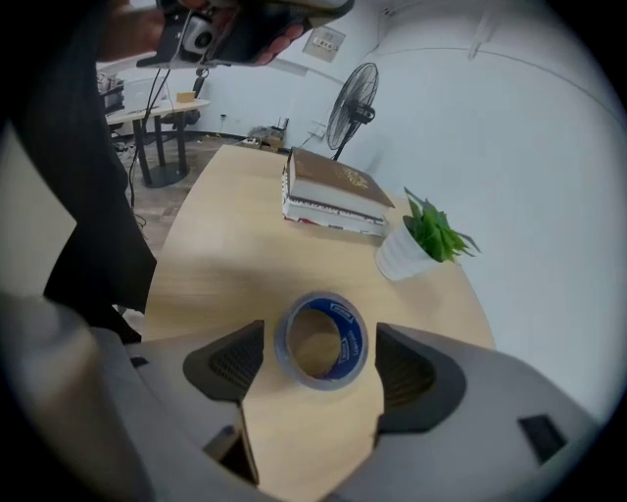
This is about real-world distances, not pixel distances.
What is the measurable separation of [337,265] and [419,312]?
0.708 feet

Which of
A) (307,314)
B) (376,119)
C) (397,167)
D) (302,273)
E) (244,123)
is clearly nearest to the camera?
(307,314)

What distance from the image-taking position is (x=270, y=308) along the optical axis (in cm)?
17.0

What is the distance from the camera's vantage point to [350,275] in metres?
0.251

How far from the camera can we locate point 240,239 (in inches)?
8.15

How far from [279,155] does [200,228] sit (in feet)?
1.213

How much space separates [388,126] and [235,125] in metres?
2.292

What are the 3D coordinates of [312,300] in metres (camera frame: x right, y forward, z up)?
(-0.004, 0.157, -0.055)

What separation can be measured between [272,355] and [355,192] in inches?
11.18

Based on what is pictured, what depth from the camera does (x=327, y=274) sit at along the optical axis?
9.21 inches

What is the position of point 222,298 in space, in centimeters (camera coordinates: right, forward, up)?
(-10.9, 15.3, -5.6)

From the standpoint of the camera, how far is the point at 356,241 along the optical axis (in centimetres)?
31.1

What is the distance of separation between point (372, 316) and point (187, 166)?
203.8 cm

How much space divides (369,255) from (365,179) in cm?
18.9

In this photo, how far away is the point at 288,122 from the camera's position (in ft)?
6.446

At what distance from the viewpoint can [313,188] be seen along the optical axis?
0.243 metres

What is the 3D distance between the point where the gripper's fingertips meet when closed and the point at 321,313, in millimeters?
84

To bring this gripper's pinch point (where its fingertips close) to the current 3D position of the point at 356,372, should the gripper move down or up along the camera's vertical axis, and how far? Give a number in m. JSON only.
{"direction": "down", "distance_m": 0.070}

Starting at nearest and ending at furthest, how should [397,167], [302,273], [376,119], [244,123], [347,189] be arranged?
1. [302,273]
2. [347,189]
3. [397,167]
4. [376,119]
5. [244,123]

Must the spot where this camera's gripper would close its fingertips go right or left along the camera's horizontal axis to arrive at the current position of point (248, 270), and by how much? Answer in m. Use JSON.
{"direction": "left", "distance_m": 0.083}

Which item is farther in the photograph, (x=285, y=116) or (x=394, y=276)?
(x=285, y=116)

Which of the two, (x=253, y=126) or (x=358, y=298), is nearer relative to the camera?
(x=358, y=298)

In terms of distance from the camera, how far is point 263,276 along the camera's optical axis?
19.1 centimetres

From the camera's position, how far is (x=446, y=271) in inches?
17.54

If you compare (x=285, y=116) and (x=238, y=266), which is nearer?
(x=238, y=266)

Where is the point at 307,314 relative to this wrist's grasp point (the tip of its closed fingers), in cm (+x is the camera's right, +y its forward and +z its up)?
(-0.4, 7.1, -2.7)

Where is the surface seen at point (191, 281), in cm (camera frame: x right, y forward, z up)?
(-15.0, 14.6, -3.8)
